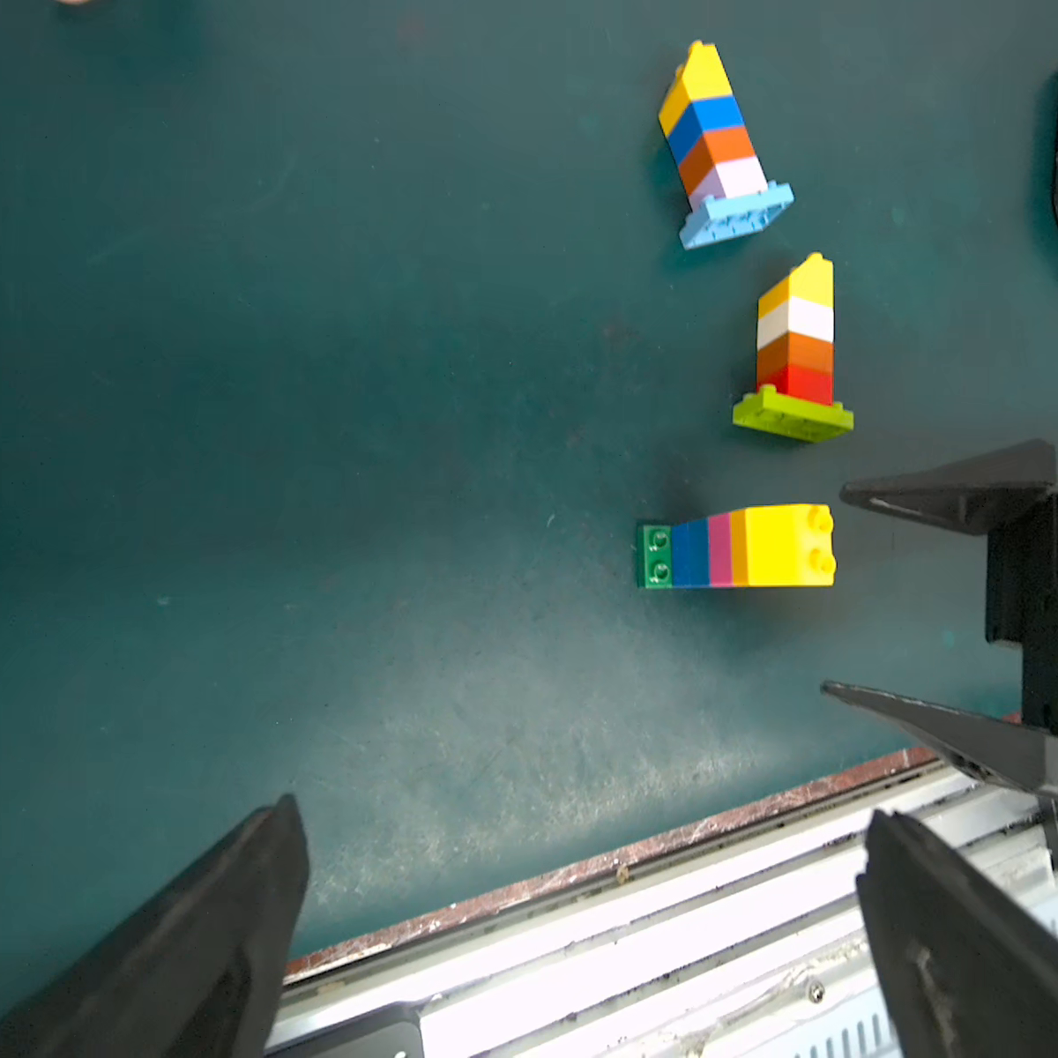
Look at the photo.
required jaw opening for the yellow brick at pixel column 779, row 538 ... 4 cm
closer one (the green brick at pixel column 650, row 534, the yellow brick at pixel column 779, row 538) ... the yellow brick
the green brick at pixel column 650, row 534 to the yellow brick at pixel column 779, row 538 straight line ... 8 cm
